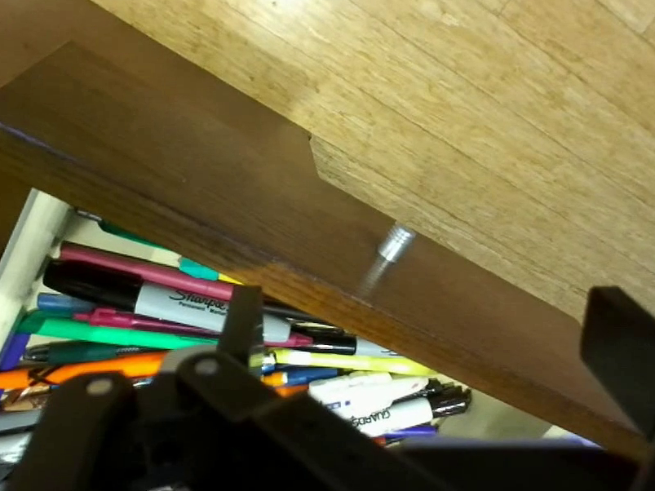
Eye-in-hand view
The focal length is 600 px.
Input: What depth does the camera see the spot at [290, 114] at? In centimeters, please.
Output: 139.7
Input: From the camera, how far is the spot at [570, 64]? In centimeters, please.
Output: 142.0
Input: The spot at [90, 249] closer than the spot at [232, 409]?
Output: no
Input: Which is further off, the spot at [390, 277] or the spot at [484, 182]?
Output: spot at [484, 182]
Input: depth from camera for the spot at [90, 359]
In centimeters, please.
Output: 35.7
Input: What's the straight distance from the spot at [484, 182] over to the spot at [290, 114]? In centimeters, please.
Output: 54.1
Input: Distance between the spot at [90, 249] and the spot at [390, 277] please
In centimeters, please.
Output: 16.9
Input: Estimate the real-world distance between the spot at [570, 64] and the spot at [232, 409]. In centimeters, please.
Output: 151.4
